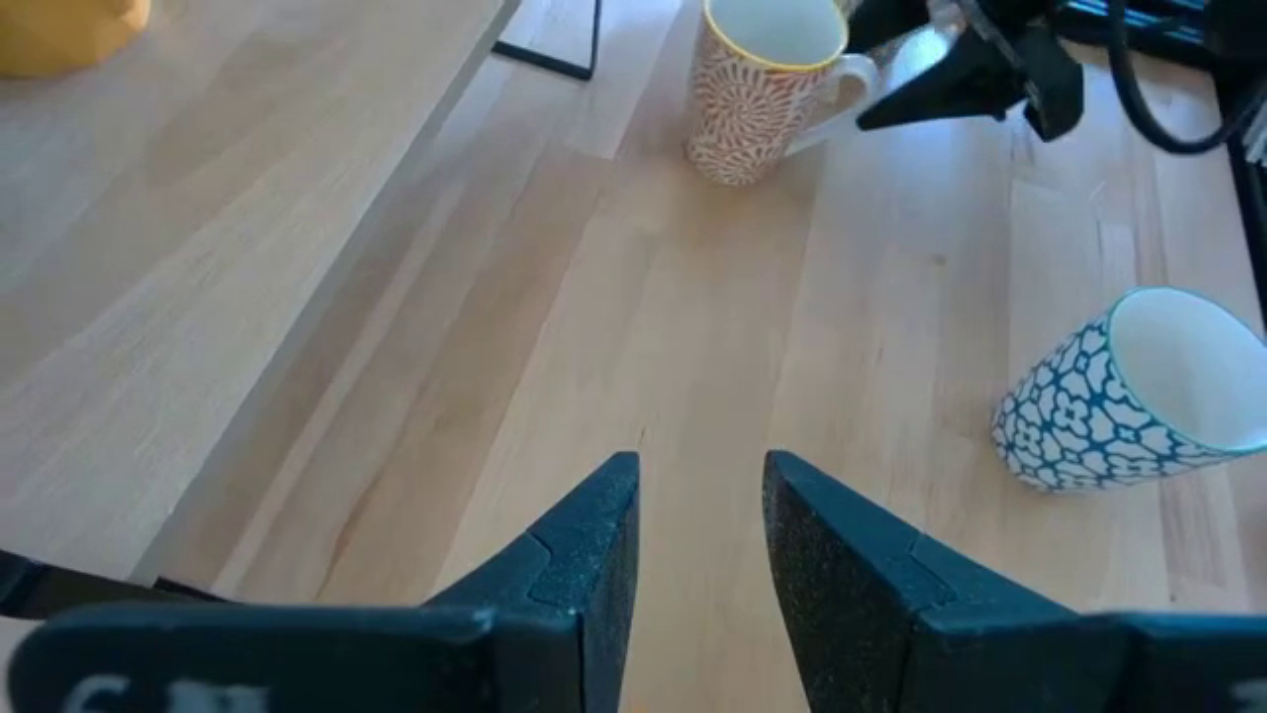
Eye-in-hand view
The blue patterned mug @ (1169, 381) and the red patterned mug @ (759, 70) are 265 mm apart.
